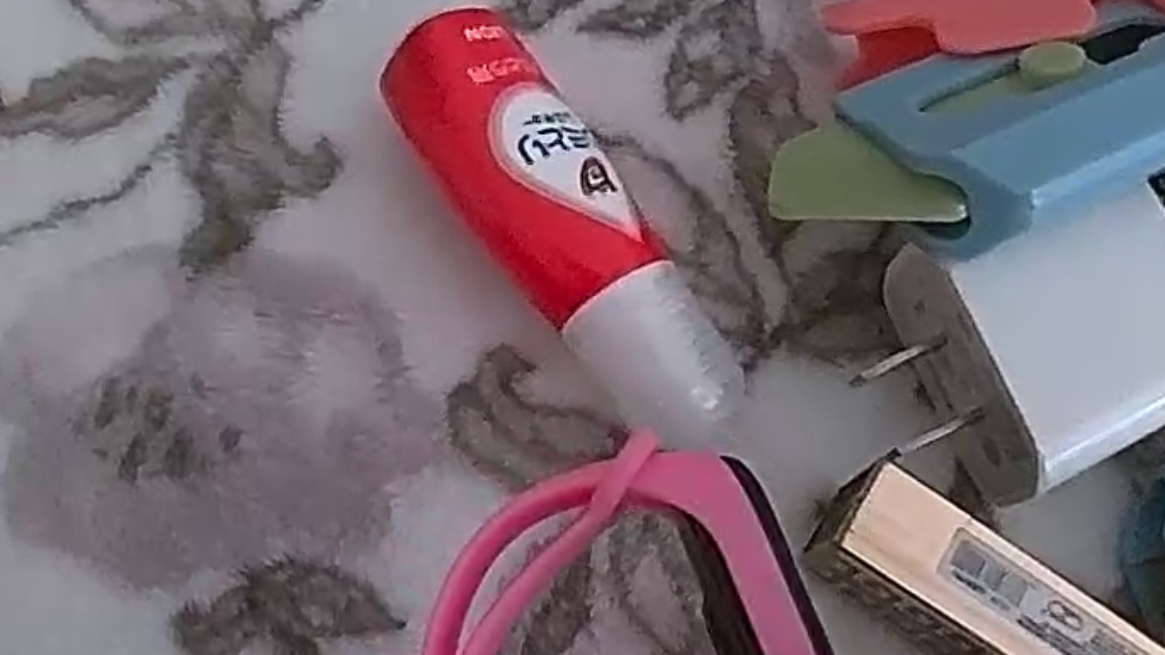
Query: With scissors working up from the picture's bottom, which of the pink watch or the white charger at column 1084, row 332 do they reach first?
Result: the pink watch
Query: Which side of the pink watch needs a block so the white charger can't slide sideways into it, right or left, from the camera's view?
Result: right
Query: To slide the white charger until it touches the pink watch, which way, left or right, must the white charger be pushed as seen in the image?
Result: left
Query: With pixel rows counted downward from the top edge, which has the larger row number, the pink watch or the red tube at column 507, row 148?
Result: the pink watch
